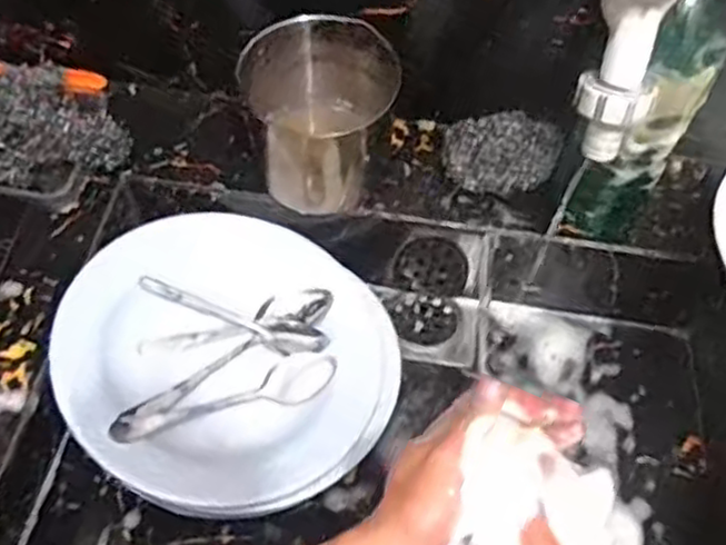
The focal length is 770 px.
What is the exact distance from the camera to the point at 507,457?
1.444 ft

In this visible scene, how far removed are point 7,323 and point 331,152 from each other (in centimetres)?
28.7

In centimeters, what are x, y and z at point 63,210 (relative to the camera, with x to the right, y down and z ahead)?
(-24.9, -5.1, 64.0)

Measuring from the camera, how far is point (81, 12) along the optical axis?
65.4 centimetres

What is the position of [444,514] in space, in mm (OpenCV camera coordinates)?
(43, 129, 410)

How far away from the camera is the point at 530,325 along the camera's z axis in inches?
28.75

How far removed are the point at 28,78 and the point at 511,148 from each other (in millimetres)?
402

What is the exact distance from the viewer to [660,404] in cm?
68.6

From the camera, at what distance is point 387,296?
29.63 inches

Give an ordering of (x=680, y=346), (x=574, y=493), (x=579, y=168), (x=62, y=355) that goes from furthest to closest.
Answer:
1. (x=680, y=346)
2. (x=579, y=168)
3. (x=62, y=355)
4. (x=574, y=493)

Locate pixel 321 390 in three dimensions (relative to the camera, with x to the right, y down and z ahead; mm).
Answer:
(-34, 97, 627)

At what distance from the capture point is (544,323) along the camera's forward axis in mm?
735

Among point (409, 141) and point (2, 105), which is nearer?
point (2, 105)

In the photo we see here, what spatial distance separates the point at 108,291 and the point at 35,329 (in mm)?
62

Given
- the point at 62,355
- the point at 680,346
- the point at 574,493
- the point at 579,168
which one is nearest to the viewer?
the point at 574,493

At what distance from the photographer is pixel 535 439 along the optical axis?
452 millimetres

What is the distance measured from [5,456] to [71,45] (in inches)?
14.44

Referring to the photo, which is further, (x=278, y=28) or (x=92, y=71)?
(x=92, y=71)

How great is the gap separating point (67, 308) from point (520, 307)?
1.338 feet

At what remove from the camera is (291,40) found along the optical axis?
0.600 metres

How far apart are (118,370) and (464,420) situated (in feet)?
0.947

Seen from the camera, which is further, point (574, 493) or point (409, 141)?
point (409, 141)

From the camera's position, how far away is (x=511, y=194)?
654mm
